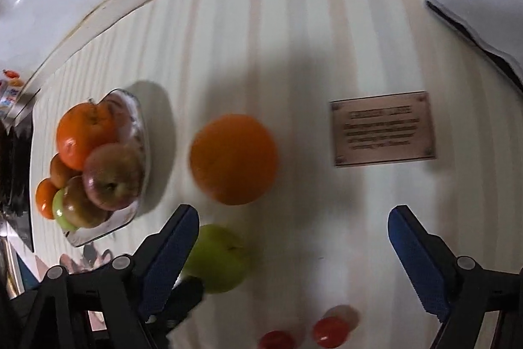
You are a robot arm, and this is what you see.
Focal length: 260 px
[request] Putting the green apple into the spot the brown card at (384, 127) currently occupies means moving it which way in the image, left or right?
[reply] Right.
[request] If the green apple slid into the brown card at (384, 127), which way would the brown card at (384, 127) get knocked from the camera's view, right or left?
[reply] Right.
